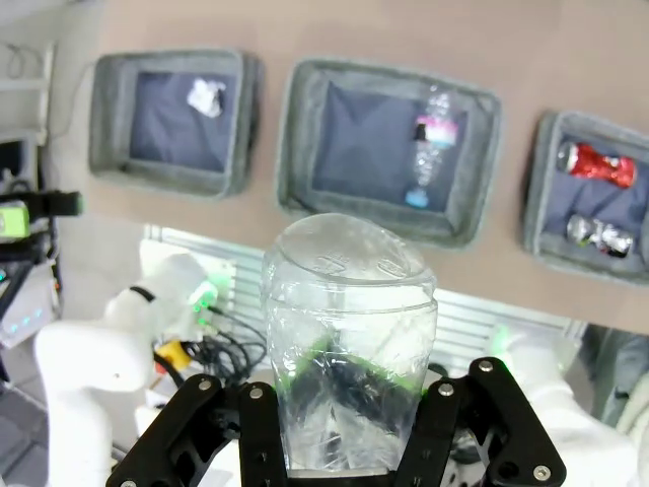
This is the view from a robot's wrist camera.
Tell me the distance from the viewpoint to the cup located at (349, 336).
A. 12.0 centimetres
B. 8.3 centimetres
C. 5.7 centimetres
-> A. 12.0 centimetres
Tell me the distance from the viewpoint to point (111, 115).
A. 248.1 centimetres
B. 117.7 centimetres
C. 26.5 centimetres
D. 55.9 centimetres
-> D. 55.9 centimetres
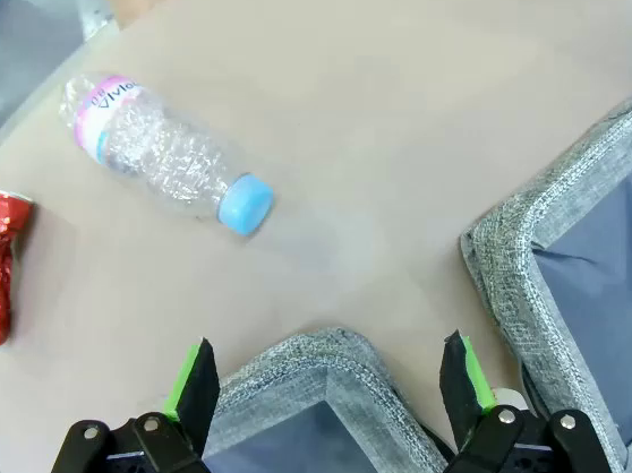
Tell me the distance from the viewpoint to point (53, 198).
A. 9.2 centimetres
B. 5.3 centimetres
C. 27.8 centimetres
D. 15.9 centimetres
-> C. 27.8 centimetres
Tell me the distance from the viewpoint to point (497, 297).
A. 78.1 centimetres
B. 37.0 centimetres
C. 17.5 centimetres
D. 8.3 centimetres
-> C. 17.5 centimetres
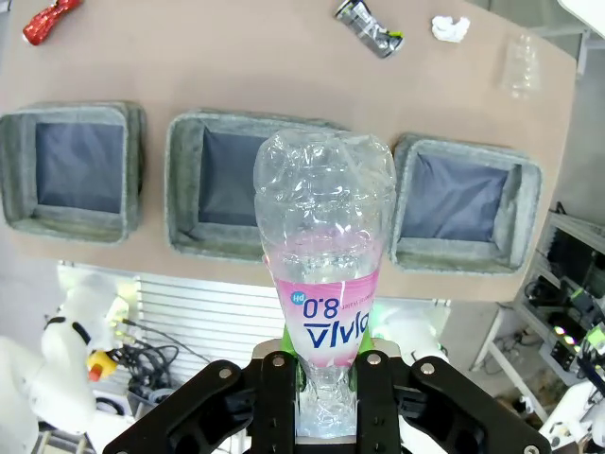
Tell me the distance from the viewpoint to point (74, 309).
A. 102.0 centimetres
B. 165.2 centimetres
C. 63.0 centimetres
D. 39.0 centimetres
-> C. 63.0 centimetres
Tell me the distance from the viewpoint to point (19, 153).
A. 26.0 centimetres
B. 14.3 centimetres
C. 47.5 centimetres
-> C. 47.5 centimetres
